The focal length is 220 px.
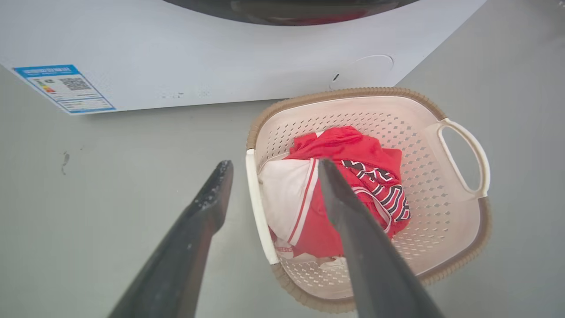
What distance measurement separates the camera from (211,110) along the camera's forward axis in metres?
0.405

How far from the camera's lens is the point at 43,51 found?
223 millimetres

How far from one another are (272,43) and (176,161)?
245 mm

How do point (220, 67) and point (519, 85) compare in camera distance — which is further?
point (519, 85)

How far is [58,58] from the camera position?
237 millimetres

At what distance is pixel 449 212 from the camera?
314 millimetres

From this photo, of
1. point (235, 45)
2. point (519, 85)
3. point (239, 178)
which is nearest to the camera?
point (235, 45)

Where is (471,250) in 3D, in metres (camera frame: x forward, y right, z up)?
(0.251, 0.226, -0.119)

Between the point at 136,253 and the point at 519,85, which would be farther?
the point at 519,85

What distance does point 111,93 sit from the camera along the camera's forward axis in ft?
1.016

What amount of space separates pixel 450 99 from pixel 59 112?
2.677ft

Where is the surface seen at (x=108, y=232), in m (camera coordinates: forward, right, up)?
(0.316, -0.262, -0.123)

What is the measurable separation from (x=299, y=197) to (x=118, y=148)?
31.5 centimetres

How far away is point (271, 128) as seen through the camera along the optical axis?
29.8 centimetres

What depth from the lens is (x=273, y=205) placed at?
12.92 inches

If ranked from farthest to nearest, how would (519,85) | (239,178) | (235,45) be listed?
1. (519,85)
2. (239,178)
3. (235,45)

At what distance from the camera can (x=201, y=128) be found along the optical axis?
1.290 ft

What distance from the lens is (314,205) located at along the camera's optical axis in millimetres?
324

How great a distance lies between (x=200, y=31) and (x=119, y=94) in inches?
6.81

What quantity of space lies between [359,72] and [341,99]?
10.8cm

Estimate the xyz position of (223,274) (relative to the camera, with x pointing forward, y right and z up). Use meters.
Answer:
(0.332, -0.092, -0.190)

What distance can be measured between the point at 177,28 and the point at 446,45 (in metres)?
0.690
